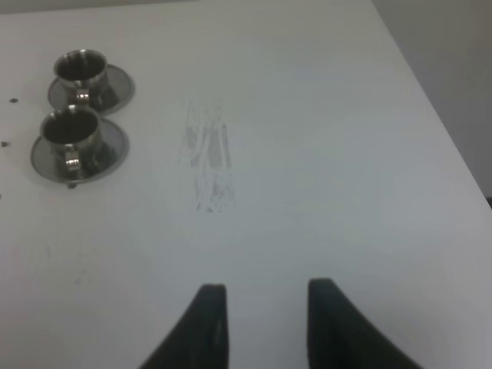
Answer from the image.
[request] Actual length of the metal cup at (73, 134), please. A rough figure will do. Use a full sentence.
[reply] End to end, the metal cup at (73, 134) spans about 7 cm.
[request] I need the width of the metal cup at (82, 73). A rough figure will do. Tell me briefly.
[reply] Width-wise, the metal cup at (82, 73) comes in at 5 cm.
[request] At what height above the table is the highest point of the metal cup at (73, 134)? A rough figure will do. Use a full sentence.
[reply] The top of the metal cup at (73, 134) is 5 cm above the table.
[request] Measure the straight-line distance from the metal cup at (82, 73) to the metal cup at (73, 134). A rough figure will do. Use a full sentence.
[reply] The distance separating the metal cup at (82, 73) and the metal cup at (73, 134) is roughly 10 cm.
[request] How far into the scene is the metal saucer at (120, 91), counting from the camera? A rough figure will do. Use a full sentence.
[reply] Judging by eye, the metal saucer at (120, 91) is 54 cm from the camera.
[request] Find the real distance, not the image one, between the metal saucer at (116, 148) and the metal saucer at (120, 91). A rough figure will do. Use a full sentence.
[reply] The direct distance between the metal saucer at (116, 148) and the metal saucer at (120, 91) works out to 9 cm.
